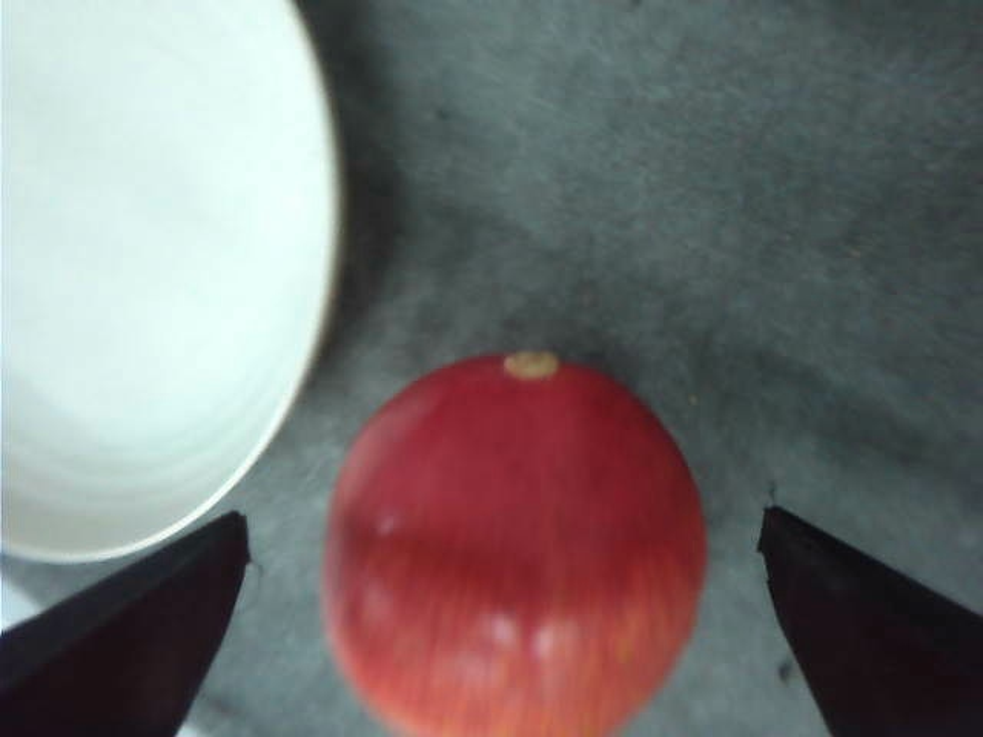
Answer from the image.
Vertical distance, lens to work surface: 176 millimeters
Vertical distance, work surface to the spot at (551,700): 84 millimeters
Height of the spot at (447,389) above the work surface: 50 millimeters
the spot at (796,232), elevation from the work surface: 0 millimeters
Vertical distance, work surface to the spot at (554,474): 66 millimeters
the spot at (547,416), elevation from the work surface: 53 millimeters
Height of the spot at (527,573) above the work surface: 81 millimeters
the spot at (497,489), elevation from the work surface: 72 millimeters
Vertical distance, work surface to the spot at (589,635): 80 millimeters
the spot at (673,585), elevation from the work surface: 64 millimeters
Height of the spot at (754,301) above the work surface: 0 millimeters
